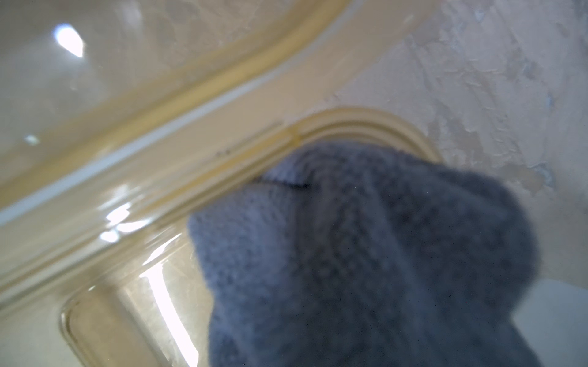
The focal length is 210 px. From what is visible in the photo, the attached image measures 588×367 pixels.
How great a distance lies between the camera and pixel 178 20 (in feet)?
0.308

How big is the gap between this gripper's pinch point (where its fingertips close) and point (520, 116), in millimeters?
171

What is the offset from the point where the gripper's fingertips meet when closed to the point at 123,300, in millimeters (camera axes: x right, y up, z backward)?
(-82, -3, -6)

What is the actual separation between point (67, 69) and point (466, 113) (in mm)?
201

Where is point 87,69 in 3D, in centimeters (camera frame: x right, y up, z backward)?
(-8.7, 4.5, -8.8)

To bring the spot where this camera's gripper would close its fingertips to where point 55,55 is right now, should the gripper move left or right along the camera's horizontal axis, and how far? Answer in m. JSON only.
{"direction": "left", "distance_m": 0.098}

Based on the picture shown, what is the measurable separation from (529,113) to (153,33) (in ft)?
0.708

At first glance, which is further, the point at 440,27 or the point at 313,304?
the point at 440,27

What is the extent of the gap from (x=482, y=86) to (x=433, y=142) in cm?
4.5

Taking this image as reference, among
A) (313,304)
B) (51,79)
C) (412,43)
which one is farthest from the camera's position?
(412,43)

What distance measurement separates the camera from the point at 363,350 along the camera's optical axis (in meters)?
0.048

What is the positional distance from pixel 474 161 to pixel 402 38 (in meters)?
0.080

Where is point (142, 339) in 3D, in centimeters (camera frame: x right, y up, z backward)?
(-7.5, -7.4, -10.3)

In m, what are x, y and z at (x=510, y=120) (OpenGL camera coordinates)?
(0.136, 0.035, -0.127)

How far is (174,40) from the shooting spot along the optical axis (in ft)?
0.307

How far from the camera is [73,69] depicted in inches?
3.41

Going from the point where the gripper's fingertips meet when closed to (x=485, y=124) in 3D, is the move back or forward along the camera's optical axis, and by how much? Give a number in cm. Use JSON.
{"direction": "forward", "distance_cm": 2.9}

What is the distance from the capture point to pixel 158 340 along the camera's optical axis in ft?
0.343

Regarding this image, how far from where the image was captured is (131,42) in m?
0.091

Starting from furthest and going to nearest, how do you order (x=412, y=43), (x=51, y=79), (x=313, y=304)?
(x=412, y=43)
(x=51, y=79)
(x=313, y=304)

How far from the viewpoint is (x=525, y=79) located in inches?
5.03

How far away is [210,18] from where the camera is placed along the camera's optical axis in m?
0.096

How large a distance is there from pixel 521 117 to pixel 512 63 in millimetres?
32

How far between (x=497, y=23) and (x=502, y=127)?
0.190ft

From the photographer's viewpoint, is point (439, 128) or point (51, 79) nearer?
point (51, 79)

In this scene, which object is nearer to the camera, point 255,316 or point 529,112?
point 255,316

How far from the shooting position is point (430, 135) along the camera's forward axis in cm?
11.8
